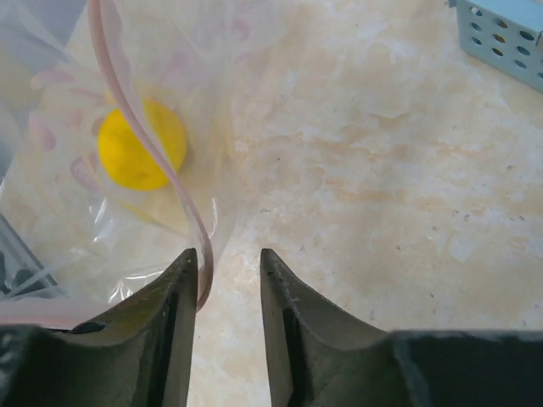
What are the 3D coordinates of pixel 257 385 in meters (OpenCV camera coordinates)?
(-0.011, 0.141, 0.281)

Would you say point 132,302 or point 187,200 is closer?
point 132,302

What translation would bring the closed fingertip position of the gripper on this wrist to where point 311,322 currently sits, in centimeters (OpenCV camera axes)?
(2.6, 0.4, -6.8)

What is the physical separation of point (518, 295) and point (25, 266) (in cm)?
49.5

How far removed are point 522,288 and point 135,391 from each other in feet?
0.767

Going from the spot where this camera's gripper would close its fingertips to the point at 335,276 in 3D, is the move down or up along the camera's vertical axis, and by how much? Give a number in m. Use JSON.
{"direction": "down", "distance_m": 0.032}

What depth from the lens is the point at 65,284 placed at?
15.51 inches

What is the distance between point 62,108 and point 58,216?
0.487ft

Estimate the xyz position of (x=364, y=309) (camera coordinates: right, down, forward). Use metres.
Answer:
(0.063, 0.073, 0.258)

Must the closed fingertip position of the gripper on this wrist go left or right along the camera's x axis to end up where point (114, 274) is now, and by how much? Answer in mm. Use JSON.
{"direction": "left", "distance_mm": 146}

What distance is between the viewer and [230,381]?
0.292m

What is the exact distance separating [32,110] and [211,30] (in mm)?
306

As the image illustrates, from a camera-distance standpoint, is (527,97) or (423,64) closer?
(527,97)

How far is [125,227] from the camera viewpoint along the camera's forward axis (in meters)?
0.369

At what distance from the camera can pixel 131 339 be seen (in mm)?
61

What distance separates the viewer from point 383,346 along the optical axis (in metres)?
0.041

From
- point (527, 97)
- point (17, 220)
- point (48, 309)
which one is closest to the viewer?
point (527, 97)

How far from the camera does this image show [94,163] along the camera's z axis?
40.9 cm

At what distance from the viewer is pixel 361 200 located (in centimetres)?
27.4

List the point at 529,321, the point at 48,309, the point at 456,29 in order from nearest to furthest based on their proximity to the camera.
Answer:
the point at 529,321 → the point at 456,29 → the point at 48,309

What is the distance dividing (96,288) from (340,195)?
274 millimetres

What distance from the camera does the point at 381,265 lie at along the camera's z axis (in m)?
0.259

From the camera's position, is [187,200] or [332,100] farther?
[187,200]

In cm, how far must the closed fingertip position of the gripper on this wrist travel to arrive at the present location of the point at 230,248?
16.9

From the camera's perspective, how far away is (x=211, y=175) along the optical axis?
337 mm

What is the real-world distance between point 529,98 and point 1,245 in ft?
1.906

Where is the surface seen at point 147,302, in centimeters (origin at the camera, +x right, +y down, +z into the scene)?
(-3.1, 2.4, 8.8)
